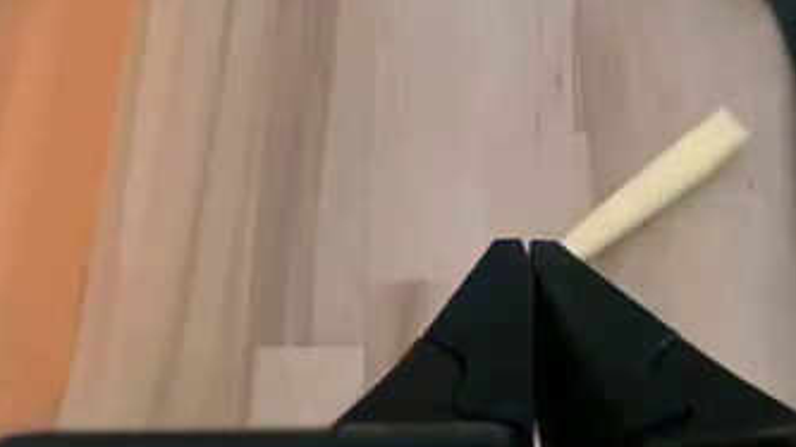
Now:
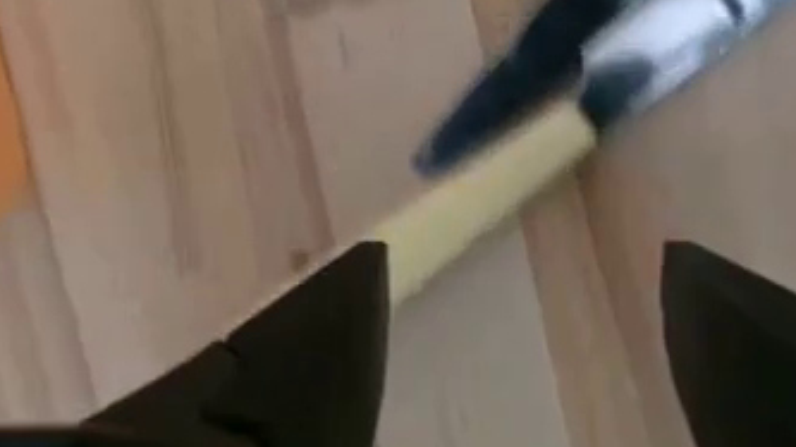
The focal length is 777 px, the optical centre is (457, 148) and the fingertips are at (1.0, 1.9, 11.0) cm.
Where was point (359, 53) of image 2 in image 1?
[293, 376]
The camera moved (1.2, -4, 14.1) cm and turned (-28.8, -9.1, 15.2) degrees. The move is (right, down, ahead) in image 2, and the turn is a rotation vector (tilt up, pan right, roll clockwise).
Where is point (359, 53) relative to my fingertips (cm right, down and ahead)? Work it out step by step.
Match in image 1: (293, 376)
Lens distortion: small
With the camera's turn undone = (293, 376) rotated by (28.8, 9.1, -15.2) degrees = (434, -3)
Parallax in x = 434 - 359 = 75 px
Pixels from centre = 434 - 457 = -23 px
Depth = (focal length * move right - pixels from centre * move ahead) / parallax = (777 * 1.2 - (-23) * 14.1) / 75 = (932.4 - (-324.3)) / 75 = 1256.7 / 75 = 16.8 cm
Right of the camera = (x - centre x) * depth / focal length = (359 - 457) * 16.8 / 777 = -2.1 cm
Down from the camera = (y - centre y) * depth / focal length = (53 - 148) * 16.8 / 777 = -2.1 cm
Offset = (right, down, depth) - fingertips = (-2.1, -2.1, 16.8) - (1.0, 1.9, 11.0) = (-3.1, -4.0, 5.8) cm
If I closed now, would that point be between the fingertips? no
